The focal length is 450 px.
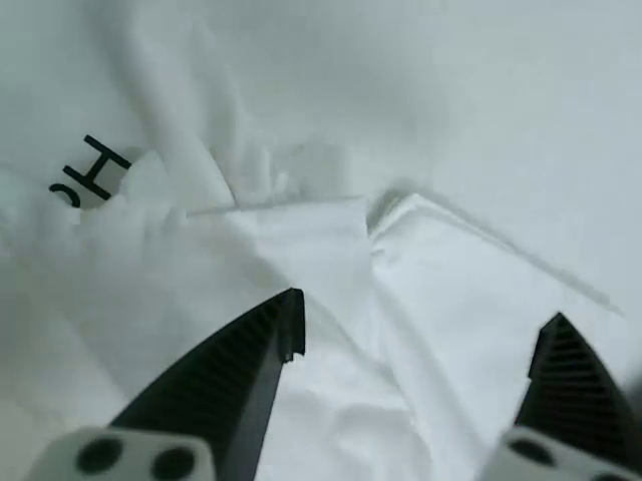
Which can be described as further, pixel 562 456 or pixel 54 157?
pixel 54 157

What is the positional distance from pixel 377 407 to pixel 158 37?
0.165 metres

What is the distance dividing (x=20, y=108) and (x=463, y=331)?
0.610 feet

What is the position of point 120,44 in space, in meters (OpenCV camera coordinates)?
(-0.074, -0.069, 0.159)

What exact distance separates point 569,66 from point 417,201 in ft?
0.249

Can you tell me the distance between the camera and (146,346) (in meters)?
0.178

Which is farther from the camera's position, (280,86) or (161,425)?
(280,86)

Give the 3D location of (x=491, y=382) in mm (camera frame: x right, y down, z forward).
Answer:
(67, 59, 191)

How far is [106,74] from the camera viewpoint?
160mm

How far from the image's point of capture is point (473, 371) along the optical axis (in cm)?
18.9

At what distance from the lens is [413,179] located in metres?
0.174

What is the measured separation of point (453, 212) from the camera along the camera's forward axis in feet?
0.580

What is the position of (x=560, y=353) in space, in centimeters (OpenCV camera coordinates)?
(5.1, 2.5, 10.1)

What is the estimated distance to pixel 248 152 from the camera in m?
0.168

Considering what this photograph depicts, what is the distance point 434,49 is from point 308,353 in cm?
12.6

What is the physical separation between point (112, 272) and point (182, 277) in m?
0.026

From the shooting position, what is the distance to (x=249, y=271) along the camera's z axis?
0.576 ft

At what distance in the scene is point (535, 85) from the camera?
17.1 centimetres

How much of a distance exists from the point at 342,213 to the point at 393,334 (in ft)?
0.176

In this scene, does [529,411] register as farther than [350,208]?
No

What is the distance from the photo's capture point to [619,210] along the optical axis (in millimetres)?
182
